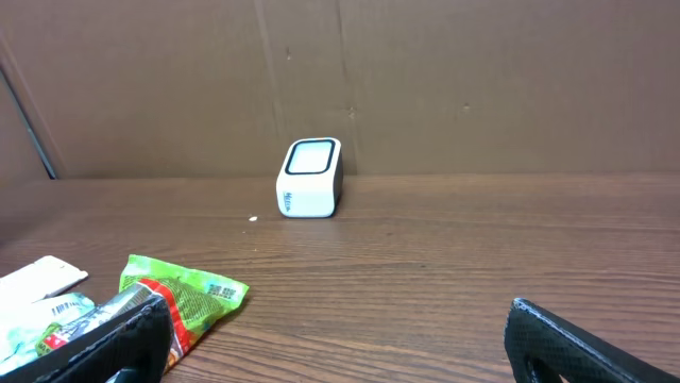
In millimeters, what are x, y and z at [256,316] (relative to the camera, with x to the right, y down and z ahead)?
(-84, 132, 359)

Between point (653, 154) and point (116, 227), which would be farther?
point (116, 227)

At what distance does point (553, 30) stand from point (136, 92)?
77.4 cm

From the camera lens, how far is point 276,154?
70.0 cm

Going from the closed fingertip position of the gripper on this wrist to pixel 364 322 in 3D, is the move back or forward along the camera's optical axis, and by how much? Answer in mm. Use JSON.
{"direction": "forward", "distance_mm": 238}

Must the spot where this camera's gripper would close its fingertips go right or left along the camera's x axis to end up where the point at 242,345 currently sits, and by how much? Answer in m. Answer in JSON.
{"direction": "left", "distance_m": 0.089}

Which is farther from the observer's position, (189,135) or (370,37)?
(189,135)

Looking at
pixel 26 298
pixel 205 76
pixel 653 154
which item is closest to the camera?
pixel 26 298

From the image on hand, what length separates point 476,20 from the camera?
0.50 m

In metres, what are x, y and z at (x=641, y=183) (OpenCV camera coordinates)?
(0.447, -0.010, 0.501)

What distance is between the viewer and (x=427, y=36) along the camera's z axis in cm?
53.0

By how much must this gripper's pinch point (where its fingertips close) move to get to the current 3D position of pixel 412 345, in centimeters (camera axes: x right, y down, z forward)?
(6.7, 10.2, 20.8)

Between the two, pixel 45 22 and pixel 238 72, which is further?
pixel 45 22

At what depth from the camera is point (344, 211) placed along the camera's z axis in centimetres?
54.2

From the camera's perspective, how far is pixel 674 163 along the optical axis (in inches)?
20.17

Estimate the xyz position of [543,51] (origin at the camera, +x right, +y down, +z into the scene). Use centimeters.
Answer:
(29.9, -20.1, 49.5)

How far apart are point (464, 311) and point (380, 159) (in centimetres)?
35.8

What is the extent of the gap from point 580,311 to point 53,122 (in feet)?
3.61

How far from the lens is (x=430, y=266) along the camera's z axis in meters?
0.40

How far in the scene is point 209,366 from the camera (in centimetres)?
30.9

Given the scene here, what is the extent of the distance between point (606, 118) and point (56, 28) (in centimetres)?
104.1

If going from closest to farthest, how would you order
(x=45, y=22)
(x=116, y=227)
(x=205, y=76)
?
(x=116, y=227) < (x=205, y=76) < (x=45, y=22)

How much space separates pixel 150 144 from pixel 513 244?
29.83 inches

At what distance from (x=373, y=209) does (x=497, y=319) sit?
253mm

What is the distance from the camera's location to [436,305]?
13.45 inches

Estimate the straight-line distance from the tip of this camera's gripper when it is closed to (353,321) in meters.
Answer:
0.26

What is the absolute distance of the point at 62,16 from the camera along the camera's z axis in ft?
2.31
